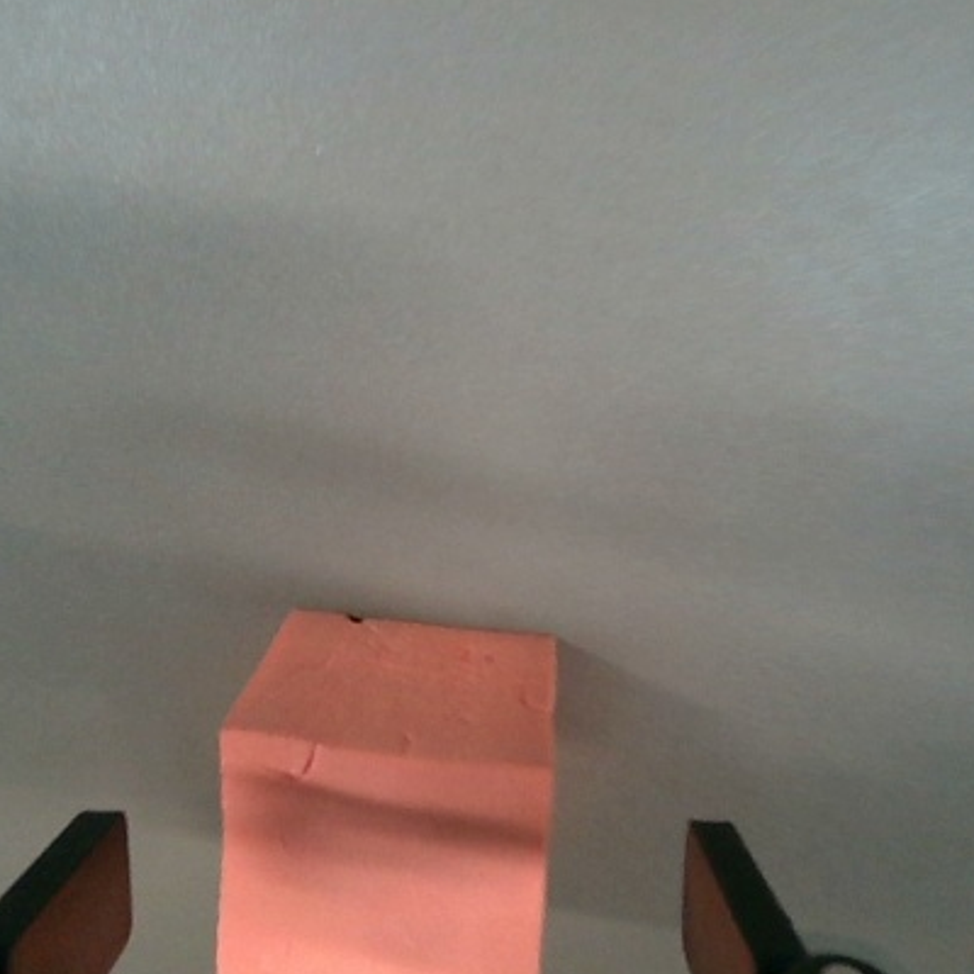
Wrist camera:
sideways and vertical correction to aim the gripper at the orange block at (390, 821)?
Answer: left: 0.3cm and up: 0.8cm
